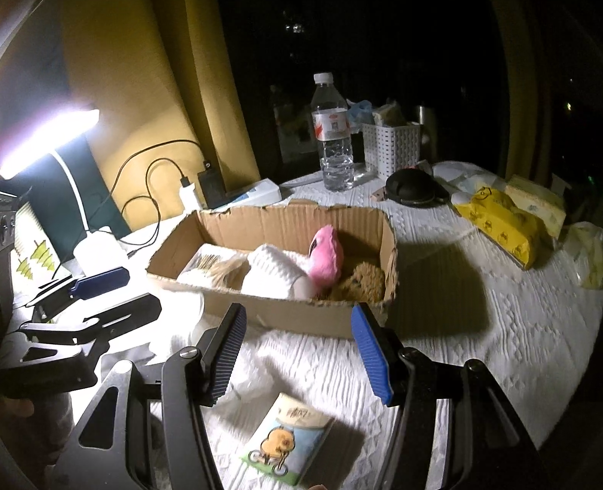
Q1. How far into the scene is pixel <225, 278>, counting from the camera? No need to be exact.
A1. It's 26 cm away.

Q2. Depth estimate for pixel <255, 144>, please. No need to be exact.
A2. Somewhere near 44 cm.

Q3. how far apart pixel <225, 278> and pixel <255, 144>
No need to be exact.
A3. The distance is about 31 cm.

Q4. Find the distance between pixel <164, 376> and the camera. No need to be exact.
A4. It's roughly 6 cm from the lens.

Q5. Depth of pixel <170, 148> from the viewer? No need to be exact.
A5. Pixel <170, 148> sits about 34 cm away.

